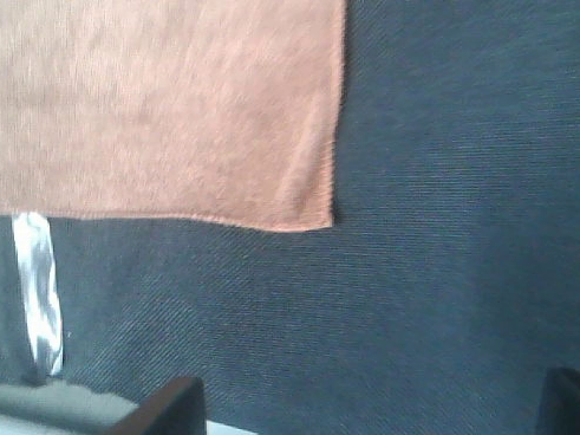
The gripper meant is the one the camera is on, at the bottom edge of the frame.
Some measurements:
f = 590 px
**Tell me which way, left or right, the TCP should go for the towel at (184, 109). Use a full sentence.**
To reach the towel at (184, 109), the hand has to go left.

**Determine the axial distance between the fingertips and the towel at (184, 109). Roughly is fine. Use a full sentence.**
Along where the gripper points, the separation between its tips and the towel at (184, 109) is 19 centimeters.

